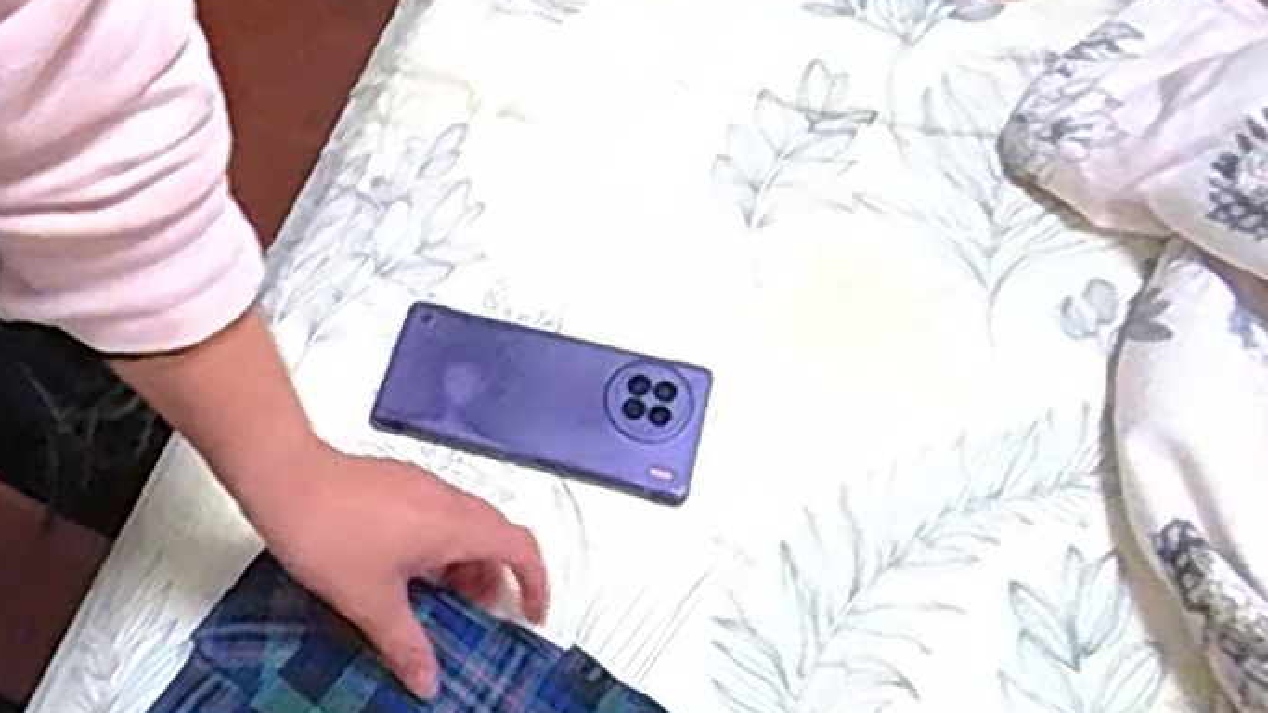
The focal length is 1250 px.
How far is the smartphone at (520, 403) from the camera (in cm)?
63.8
